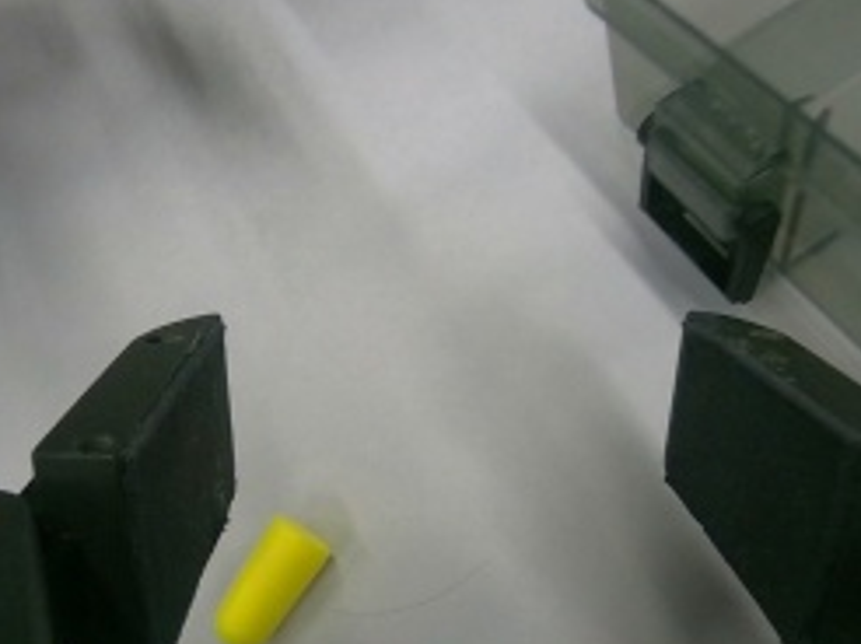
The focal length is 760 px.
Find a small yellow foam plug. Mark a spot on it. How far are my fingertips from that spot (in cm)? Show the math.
Where the fingertips would meet: pixel (458, 429), depth ≈ 11.2 cm
Small yellow foam plug: pixel (288, 558), depth ≈ 13.2 cm
Forward = object depth - fingertip depth = 13.2 - 11.2 = 2.0 cm
Right of the fingertips ≈ -2.8 cm
Down from the fingertips ≈ 2.4 cm
Straight-line distance = √(forward² + right² + down²) = √(2.0² + (-2.8)² + 2.4²) = 4.2 cm
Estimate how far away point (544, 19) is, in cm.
17.4
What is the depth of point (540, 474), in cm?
13.5
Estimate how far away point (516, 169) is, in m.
0.161
